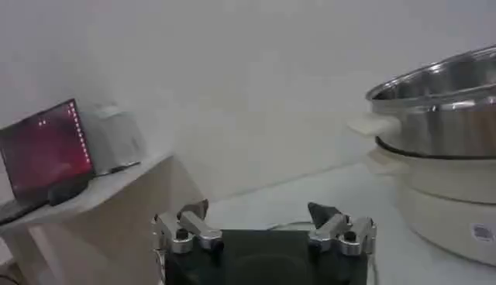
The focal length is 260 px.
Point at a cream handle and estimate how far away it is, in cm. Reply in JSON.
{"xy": [374, 125], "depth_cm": 33.2}
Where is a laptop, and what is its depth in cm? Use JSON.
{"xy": [43, 145], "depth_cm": 85.4}
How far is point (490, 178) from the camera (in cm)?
25.2
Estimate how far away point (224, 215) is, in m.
0.729
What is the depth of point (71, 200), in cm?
56.5
